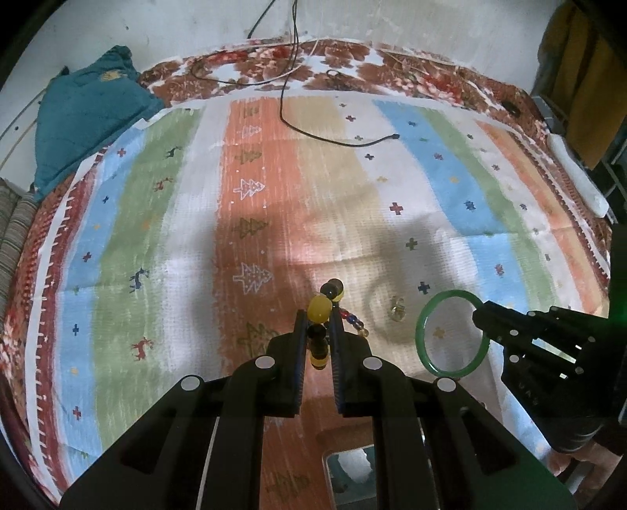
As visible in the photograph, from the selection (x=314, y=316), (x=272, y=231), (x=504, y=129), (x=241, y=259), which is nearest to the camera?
(x=314, y=316)

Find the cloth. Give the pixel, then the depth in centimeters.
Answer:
(156, 235), 25.6 centimeters

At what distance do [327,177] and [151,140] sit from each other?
36.1 centimetres

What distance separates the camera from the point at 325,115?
40.7 centimetres

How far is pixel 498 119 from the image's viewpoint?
567 millimetres

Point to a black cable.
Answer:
(315, 137)

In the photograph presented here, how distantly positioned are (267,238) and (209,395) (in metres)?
0.22

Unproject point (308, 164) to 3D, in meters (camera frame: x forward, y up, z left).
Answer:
(0.336, 0.138, 0.013)

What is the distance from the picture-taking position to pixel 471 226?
30.6 centimetres

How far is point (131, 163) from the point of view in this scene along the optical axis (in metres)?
0.32

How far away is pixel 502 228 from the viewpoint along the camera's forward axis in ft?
1.03

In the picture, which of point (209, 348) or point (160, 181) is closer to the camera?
point (209, 348)

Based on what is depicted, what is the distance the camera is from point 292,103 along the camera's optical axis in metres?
0.42

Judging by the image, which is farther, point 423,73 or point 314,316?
point 423,73

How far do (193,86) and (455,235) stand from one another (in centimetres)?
70.2

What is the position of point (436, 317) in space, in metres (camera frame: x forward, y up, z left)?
(0.245, -0.066, -0.135)

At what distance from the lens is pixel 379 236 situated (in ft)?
0.94

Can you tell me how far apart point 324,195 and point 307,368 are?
211mm

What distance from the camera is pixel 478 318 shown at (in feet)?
0.53
